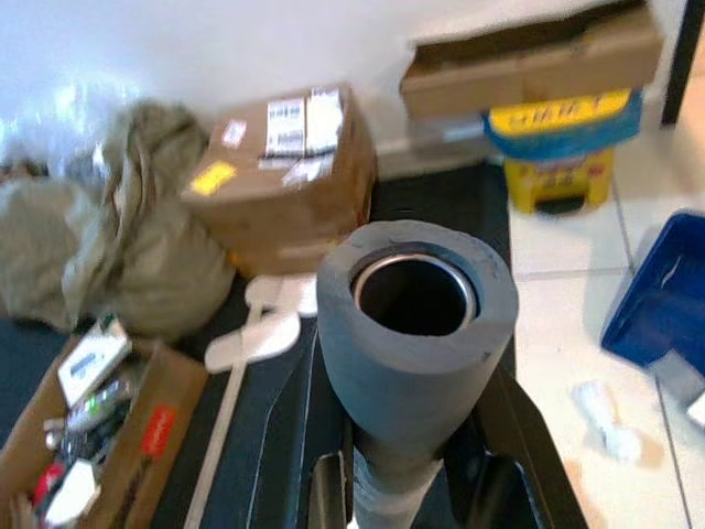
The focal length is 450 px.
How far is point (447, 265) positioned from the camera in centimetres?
7.1

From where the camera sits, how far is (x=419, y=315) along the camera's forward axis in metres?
0.076

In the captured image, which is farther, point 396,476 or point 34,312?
point 34,312

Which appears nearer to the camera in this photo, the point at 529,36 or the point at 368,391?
the point at 368,391

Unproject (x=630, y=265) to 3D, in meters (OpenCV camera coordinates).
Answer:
(0.558, 0.016, 0.898)

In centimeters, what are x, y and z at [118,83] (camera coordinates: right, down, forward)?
(-58.4, -43.4, 112.4)

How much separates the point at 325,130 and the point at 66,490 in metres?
0.905

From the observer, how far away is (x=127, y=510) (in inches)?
35.47

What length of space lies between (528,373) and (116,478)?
0.827 meters

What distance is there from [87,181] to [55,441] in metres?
0.595

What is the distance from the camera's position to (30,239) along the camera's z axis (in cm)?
93.3

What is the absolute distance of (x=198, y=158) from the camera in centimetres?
112.4

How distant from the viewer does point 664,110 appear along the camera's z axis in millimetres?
1010

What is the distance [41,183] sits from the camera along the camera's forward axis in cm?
99.7

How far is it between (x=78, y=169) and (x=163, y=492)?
767mm

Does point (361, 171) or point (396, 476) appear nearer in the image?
point (396, 476)

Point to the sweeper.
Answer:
[416, 320]

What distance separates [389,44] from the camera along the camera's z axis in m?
0.955
